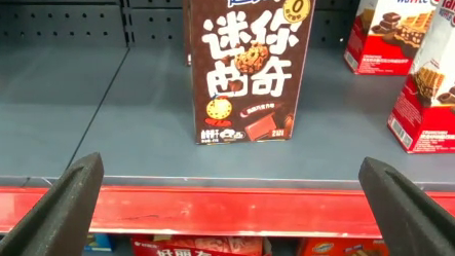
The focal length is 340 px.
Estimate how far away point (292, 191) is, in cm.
26.6
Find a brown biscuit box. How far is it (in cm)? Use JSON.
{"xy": [249, 26], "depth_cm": 24.5}
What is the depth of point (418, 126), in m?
0.279
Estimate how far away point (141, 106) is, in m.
0.356
